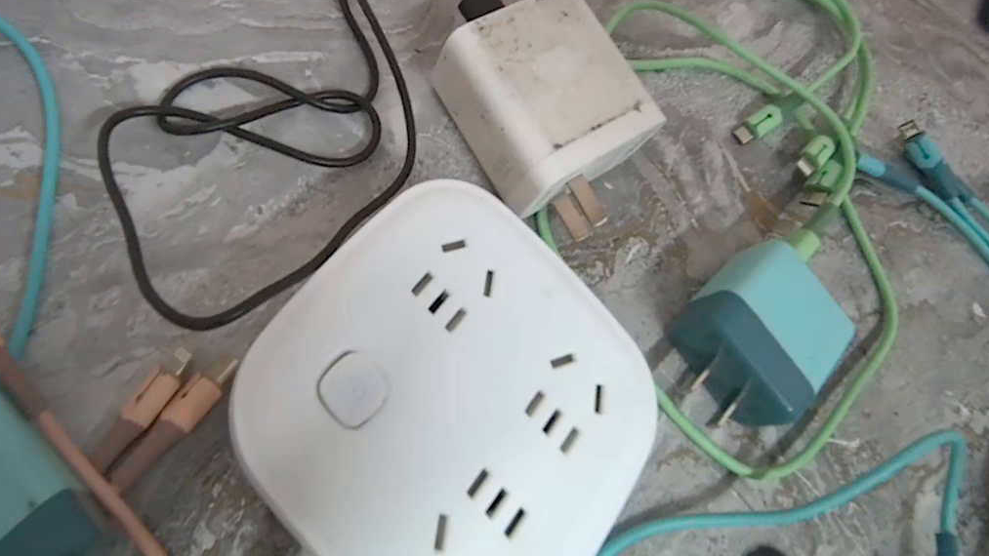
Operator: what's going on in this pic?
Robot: a rounded power strip, some plug-in chargers and a tangle of colourful cables are lying on a grey marbled surface.
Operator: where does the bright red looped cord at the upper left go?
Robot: that looped cord is black, not red
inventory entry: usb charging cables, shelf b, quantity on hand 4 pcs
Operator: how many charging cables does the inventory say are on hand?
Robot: 4 pcs
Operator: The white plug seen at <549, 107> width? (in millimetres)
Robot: roughly 57 millimeters
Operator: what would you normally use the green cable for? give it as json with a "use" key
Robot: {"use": "charging devices or transferring data"}
